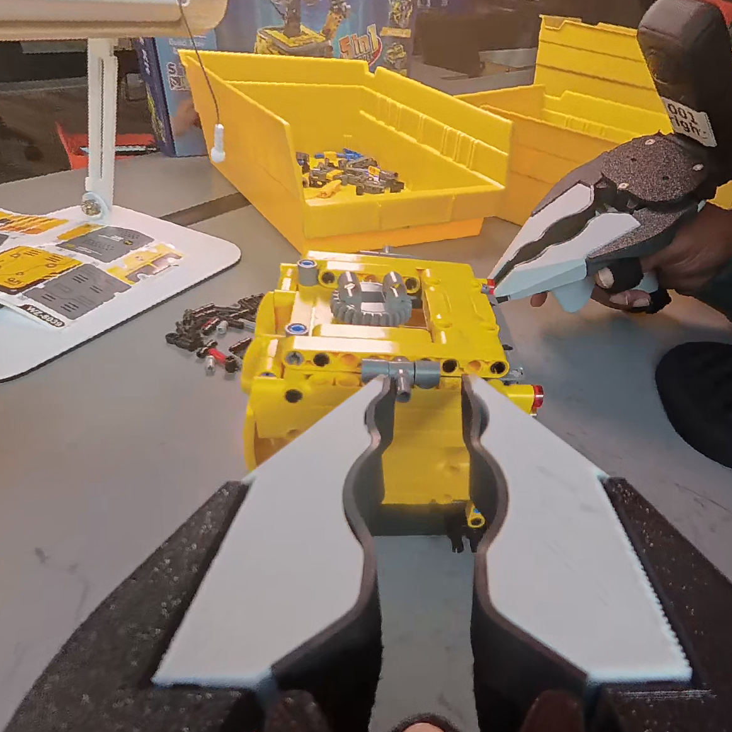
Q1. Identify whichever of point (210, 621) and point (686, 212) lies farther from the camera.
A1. point (686, 212)

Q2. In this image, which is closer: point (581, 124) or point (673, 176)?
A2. point (673, 176)

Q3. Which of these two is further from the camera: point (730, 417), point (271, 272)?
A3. point (271, 272)

